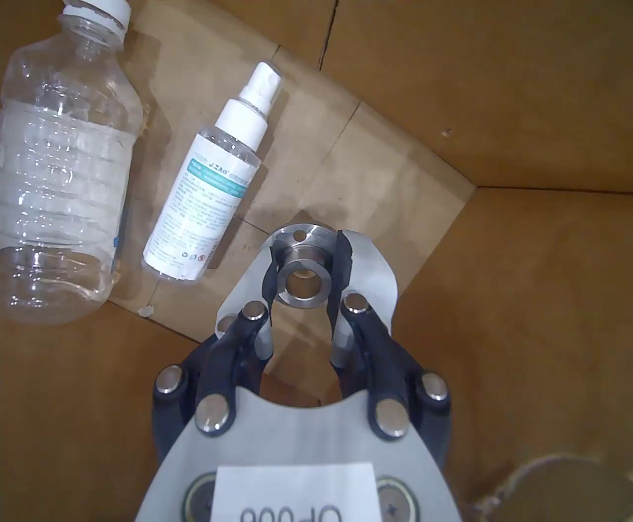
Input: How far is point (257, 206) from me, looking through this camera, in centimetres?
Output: Approximately 16.9 cm.
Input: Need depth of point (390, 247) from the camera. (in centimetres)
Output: Close to 17.6 cm.
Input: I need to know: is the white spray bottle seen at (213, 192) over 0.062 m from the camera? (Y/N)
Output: Y
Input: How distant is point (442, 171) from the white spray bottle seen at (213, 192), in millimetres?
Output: Just about 153 mm.
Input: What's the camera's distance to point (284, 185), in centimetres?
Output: Depth: 16.5 cm.
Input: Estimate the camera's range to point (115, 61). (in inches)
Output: Maybe 4.9 in.
